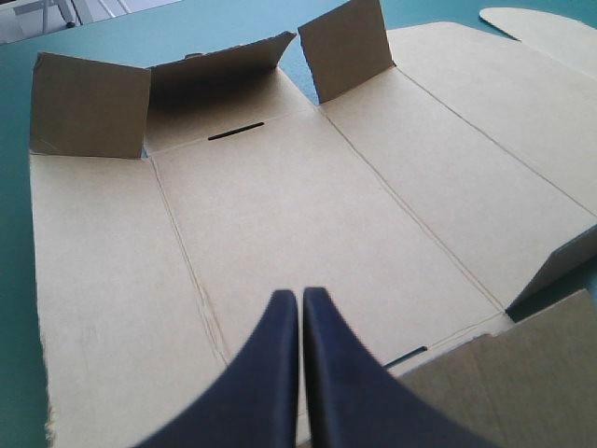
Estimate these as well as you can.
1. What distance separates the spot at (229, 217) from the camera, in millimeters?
I'd estimate 388 mm.
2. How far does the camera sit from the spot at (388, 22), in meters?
The depth is 0.632 m.
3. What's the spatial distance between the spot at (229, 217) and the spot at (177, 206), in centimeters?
roughly 5.0 cm
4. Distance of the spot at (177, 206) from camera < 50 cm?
Yes
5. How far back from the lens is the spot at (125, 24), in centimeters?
Somewhere near 68.7 cm.
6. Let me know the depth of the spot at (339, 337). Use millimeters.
Around 90 mm.
